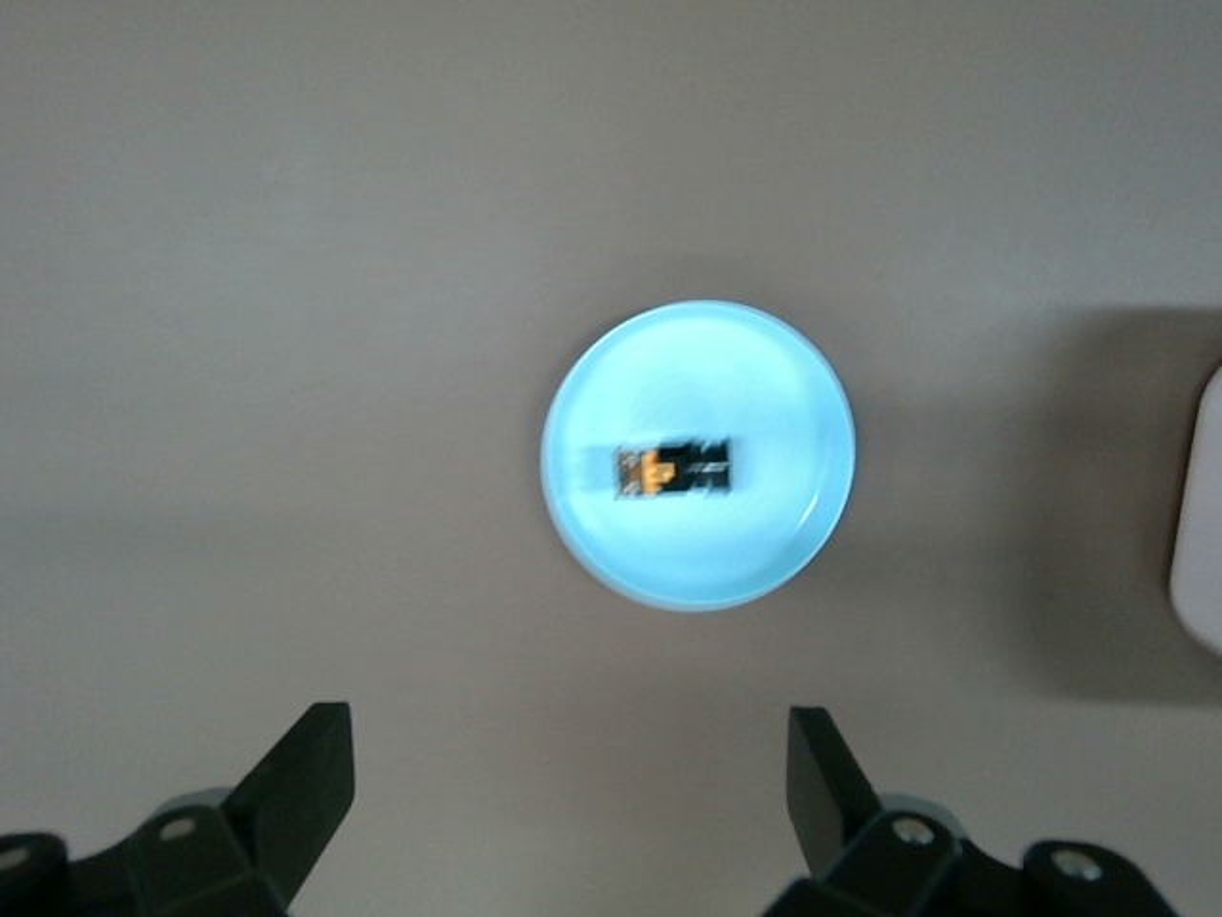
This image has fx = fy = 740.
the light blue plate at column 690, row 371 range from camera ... 45cm.
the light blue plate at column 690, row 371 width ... 19cm.
